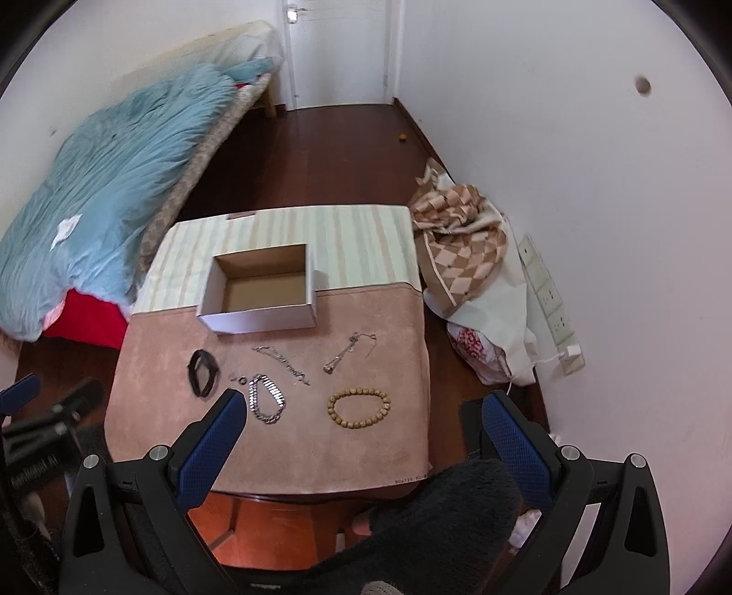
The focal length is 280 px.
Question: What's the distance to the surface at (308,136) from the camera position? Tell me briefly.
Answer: About 1.670 meters from the camera.

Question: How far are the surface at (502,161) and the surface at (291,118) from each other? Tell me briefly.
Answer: The distance is about 1.858 meters.

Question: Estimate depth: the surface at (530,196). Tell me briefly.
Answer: About 0.712 meters.

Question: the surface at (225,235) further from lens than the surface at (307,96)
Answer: no

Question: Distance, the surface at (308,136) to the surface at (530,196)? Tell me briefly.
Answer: Just about 1.574 meters.

